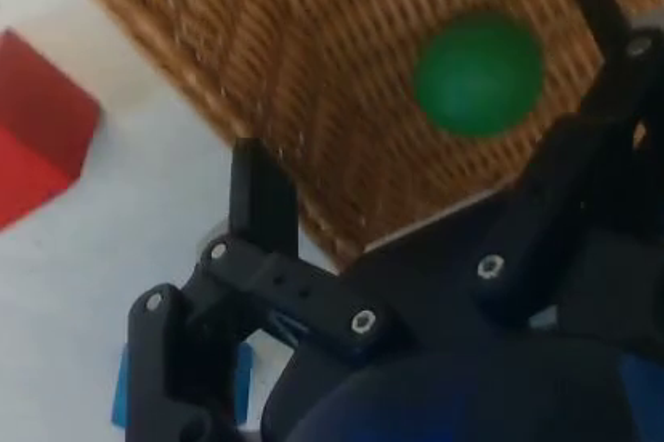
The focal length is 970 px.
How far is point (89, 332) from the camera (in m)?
0.519
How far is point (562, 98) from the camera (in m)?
0.375
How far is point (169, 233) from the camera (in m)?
0.460
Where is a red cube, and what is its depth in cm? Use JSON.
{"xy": [0, 136], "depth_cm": 35.2}
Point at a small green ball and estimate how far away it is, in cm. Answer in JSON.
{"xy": [478, 77], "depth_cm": 31.1}
